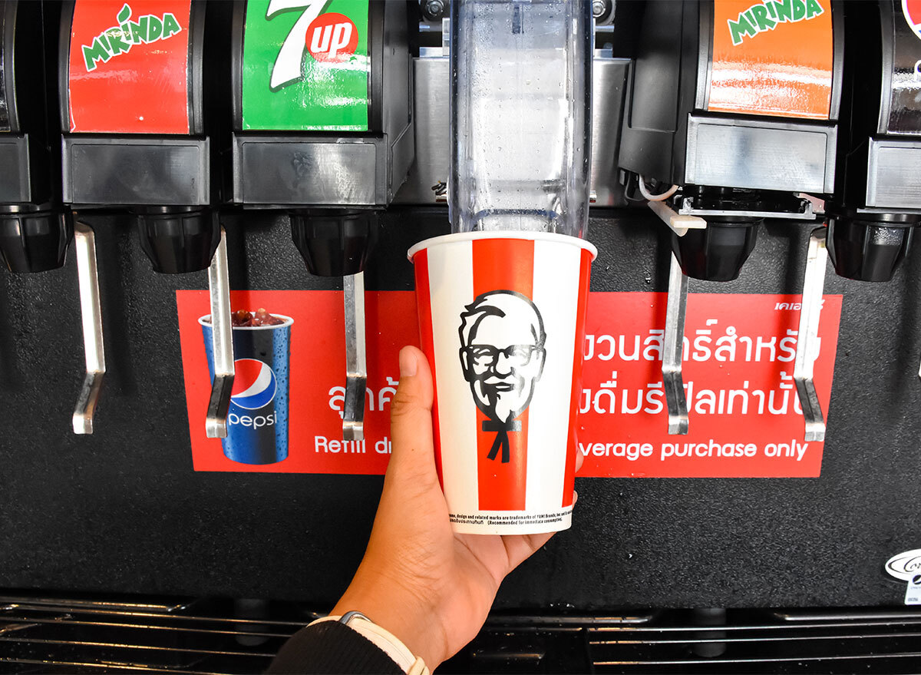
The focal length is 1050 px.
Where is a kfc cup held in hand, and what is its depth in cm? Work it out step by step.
Pixel: (506, 372)
Opposite edges: (500, 232), (511, 533)
Size in the image = √((511 - 500)² + (533 - 232)²) = 301 px
True size ≈ 14.9 cm
Depth = focal length × true size / size in the image = 1050 × 14.9 / 301 = 52.0 cm
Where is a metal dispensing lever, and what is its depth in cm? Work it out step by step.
Pixel: (676, 320)
Opposite edges: (672, 191), (676, 435)
Size in the image = √((676 - 672)² + (435 - 191)²) = 244 px
True size ≈ 14.0 cm
Depth = focal length × true size / size in the image = 1050 × 14.0 / 244 = 60.2 cm
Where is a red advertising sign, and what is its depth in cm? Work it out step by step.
Pixel: (609, 392)
Opposite edges: (185, 378), (830, 387)
Size in the image = √((830 - 185)² + (387 - 378)²) = 645 px
True size ≈ 39.4 cm
Depth = focal length × true size / size in the image = 1050 × 39.4 / 645 = 64.1 cm
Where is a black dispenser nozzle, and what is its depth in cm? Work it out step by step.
Pixel: (719, 235)
Opposite edges: (696, 278), (743, 190)
Size in the image = √((743 - 696)² + (278 - 190)²) = 100 px
True size ≈ 5.2 cm
Depth = focal length × true size / size in the image = 1050 × 5.2 / 100 = 54.6 cm
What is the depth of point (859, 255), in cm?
53.5
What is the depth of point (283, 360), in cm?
64.7
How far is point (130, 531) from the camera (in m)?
0.677
